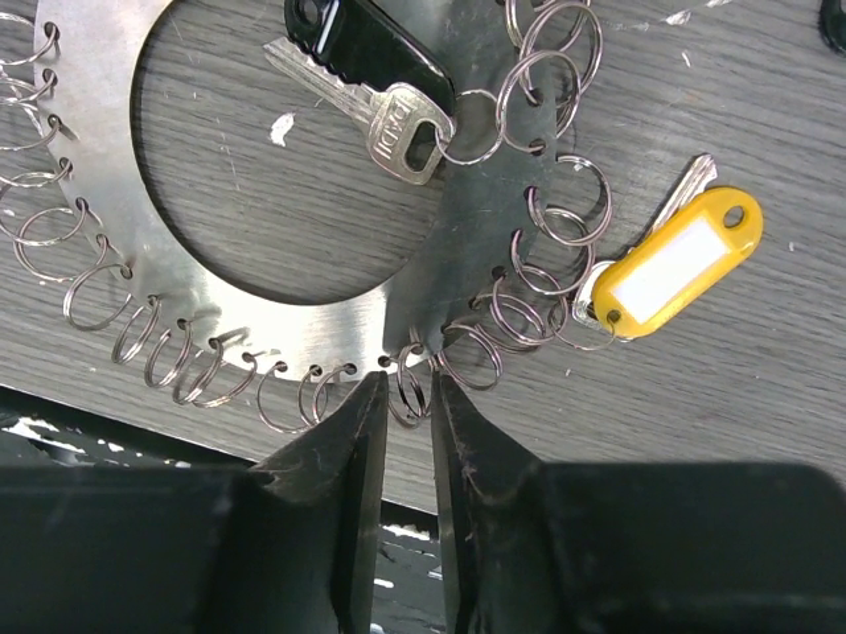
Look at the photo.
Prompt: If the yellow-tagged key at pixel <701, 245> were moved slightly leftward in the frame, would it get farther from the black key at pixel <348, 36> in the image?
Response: No.

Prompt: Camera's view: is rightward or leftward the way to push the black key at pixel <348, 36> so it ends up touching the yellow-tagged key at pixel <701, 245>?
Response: Rightward.

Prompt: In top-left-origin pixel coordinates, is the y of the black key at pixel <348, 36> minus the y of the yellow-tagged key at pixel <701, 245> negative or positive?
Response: Negative.

